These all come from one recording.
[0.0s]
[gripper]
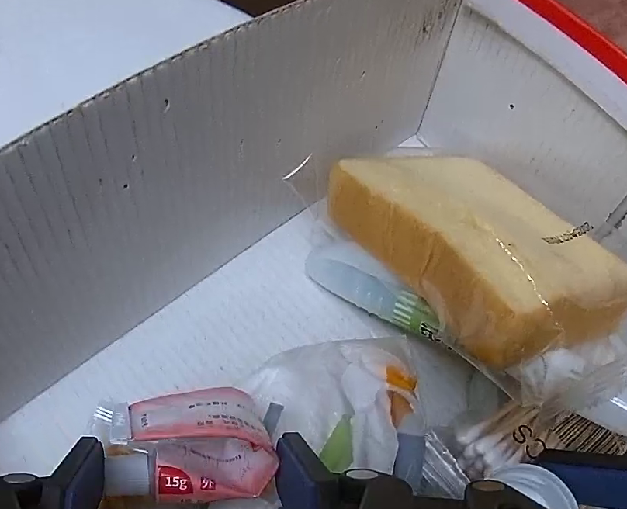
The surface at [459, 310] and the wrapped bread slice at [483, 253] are 1.8 centimetres apart.
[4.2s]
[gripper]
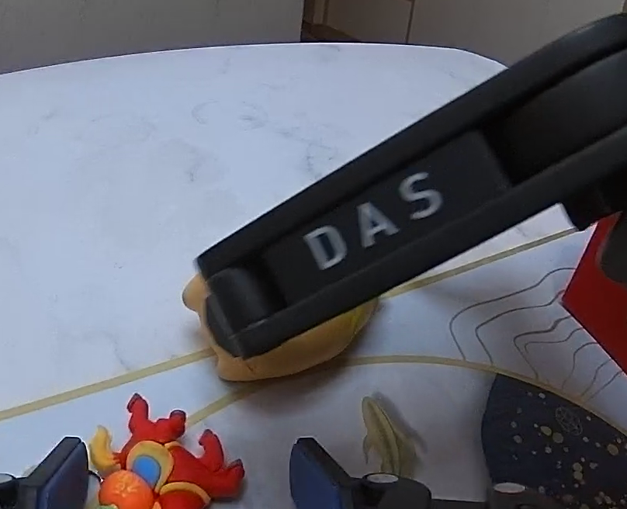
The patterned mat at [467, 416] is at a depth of 18.8 centimetres.
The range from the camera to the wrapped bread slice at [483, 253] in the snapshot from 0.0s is 16.2 centimetres.
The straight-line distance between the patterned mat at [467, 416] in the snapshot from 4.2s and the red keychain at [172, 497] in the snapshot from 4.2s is 10.4 centimetres.
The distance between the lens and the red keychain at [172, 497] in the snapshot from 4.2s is 13.3 centimetres.
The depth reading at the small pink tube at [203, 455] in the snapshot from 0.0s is 13.8 centimetres.
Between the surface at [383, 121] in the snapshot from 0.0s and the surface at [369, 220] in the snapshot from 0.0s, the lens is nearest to the surface at [369, 220] in the snapshot from 0.0s.
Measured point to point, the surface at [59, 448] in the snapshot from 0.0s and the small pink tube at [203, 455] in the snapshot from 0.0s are 6.8 centimetres apart.
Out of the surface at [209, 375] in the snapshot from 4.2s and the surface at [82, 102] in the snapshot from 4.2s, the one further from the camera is the surface at [82, 102] in the snapshot from 4.2s.
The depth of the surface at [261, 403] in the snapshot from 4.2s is 17.8 centimetres.
